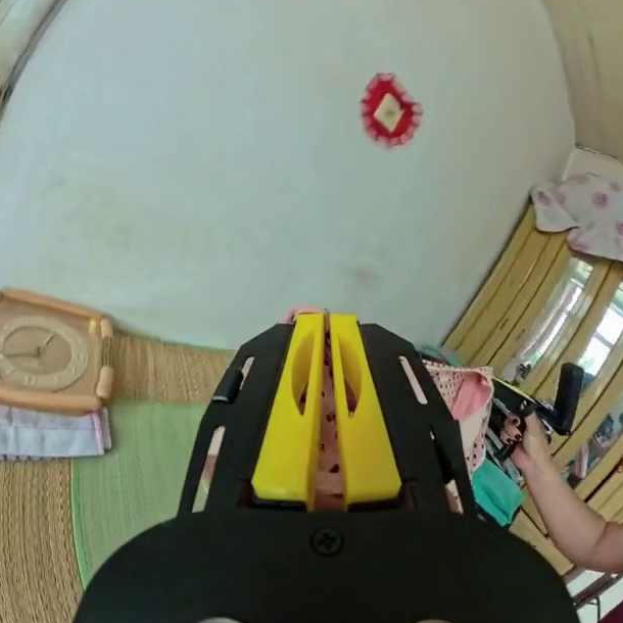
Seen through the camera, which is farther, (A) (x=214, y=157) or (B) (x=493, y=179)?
(B) (x=493, y=179)

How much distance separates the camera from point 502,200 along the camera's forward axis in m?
1.706

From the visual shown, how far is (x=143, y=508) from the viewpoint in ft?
1.556

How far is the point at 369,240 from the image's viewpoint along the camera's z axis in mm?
1319

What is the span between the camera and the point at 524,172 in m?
1.667

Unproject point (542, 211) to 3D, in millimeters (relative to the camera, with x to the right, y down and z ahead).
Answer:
(1852, -834, 1779)

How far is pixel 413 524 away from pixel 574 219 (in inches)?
103.31

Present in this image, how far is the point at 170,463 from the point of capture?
62.0 centimetres

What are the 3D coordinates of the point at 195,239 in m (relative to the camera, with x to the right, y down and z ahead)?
(-0.400, -0.249, 0.934)

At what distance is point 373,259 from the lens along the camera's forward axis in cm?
139.4

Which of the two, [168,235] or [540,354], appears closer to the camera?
[168,235]

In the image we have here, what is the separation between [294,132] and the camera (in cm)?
90.7

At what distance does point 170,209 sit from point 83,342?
494 mm

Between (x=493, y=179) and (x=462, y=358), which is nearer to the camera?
(x=493, y=179)

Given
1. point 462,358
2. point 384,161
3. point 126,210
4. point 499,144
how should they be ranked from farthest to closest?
point 462,358
point 499,144
point 384,161
point 126,210

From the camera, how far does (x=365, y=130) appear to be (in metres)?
1.016

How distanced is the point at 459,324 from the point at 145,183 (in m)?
2.381

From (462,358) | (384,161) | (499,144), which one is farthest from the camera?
(462,358)

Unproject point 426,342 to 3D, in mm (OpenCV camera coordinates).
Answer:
(895, 238, 2118)

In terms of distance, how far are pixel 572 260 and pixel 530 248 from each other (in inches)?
14.30

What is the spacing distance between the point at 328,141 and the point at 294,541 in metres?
1.163

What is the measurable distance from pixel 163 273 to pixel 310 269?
0.600m

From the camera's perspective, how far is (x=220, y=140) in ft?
2.644
